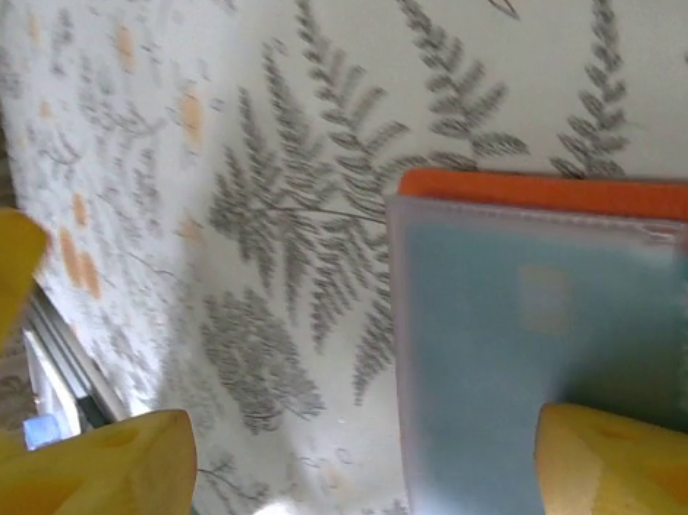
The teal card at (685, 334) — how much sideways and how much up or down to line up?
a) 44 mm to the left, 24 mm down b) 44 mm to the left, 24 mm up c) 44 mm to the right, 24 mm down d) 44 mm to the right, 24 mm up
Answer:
d)
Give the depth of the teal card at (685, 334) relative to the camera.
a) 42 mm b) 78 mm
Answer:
b)
